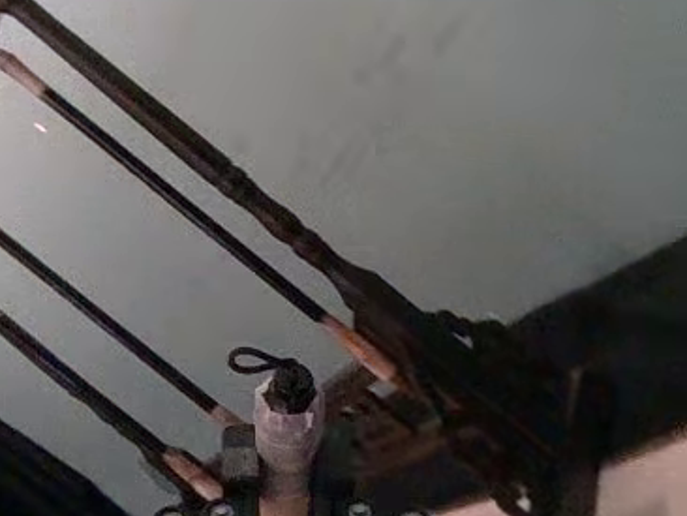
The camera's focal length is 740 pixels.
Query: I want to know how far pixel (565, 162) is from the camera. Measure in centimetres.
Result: That's 42 cm.
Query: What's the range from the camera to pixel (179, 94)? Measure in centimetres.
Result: 49 cm or so.
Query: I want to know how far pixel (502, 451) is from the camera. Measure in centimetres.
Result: Approximately 32 cm.
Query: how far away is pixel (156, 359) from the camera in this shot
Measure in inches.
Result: 16 in, roughly.
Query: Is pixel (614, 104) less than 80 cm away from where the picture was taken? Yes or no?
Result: Yes.
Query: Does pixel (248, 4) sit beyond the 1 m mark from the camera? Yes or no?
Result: No.
